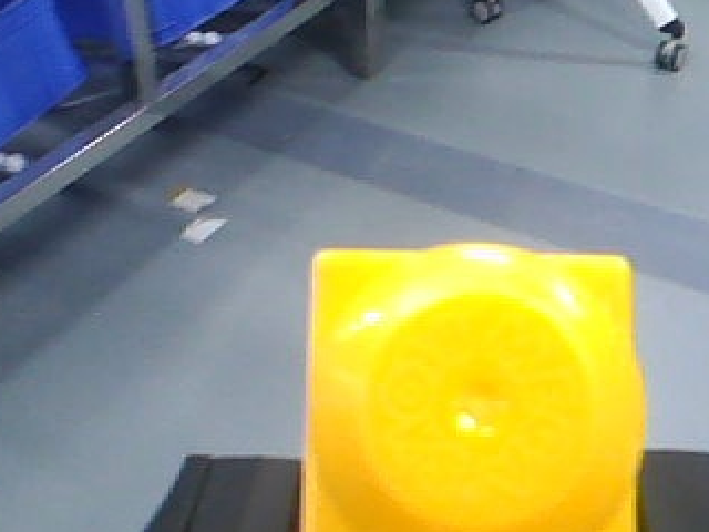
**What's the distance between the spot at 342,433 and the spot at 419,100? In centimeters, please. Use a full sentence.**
A string stretched from the spot at 342,433 to the spot at 419,100 would measure 218.3 cm.

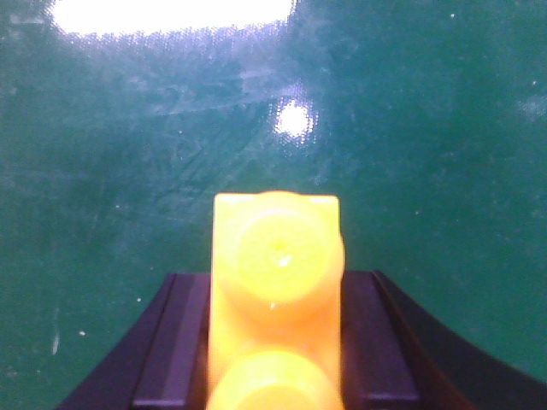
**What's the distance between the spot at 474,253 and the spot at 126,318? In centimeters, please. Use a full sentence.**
A string stretched from the spot at 474,253 to the spot at 126,318 would measure 17.5 cm.

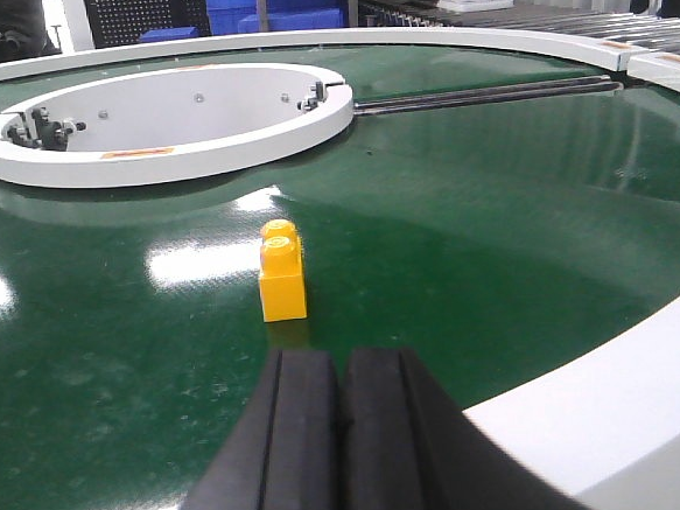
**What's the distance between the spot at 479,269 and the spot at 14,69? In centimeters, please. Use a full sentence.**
A string stretched from the spot at 479,269 to the spot at 14,69 would measure 151.4 cm.

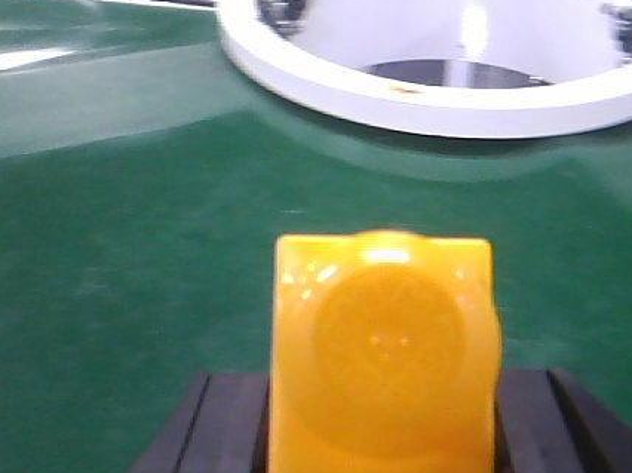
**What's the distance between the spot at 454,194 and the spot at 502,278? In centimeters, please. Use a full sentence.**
A string stretched from the spot at 454,194 to the spot at 502,278 would measure 11.2 cm.

